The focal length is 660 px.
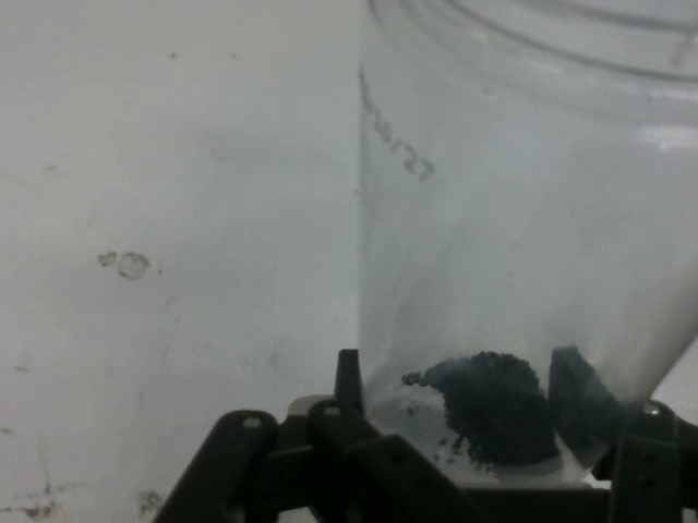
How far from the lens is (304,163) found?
0.980 ft

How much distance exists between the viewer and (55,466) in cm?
22.2

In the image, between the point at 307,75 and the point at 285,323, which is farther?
the point at 307,75

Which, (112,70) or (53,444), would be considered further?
(112,70)

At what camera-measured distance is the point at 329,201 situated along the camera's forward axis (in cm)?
28.7

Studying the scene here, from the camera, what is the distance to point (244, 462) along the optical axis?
0.376ft

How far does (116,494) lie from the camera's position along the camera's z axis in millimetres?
218

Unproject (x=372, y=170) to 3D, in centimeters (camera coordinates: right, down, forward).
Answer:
(1.0, -4.1, 29.6)

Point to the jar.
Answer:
(524, 219)

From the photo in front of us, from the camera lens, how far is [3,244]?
270mm

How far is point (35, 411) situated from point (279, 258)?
10.4 cm

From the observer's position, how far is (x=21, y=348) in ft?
0.80

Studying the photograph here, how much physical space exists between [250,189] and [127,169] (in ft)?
0.18

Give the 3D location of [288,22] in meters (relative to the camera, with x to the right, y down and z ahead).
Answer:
(-0.032, -0.127, 0.352)

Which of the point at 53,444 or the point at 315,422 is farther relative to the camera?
the point at 53,444

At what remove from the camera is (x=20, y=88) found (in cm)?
31.8

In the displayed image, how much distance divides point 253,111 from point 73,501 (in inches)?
7.28

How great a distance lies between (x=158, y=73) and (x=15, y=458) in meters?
0.19
